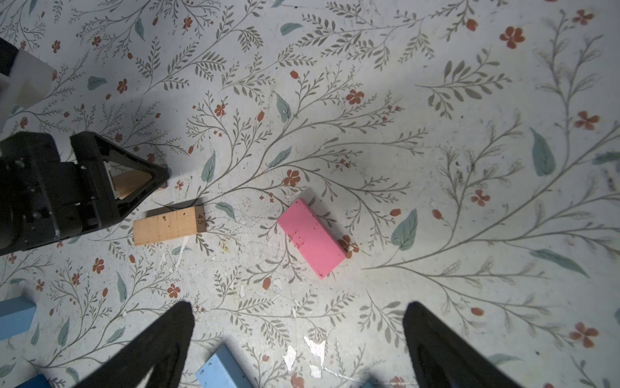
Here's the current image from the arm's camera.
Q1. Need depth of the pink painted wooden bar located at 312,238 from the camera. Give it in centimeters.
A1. 18.2 centimeters

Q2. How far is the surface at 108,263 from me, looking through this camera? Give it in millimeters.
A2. 246 millimeters

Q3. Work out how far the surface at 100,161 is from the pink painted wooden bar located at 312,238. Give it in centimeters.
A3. 17.0 centimeters

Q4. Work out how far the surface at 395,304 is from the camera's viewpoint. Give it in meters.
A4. 0.176 meters

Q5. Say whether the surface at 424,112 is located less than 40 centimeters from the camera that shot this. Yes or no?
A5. Yes

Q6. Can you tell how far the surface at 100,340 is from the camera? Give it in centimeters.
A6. 23.8 centimeters

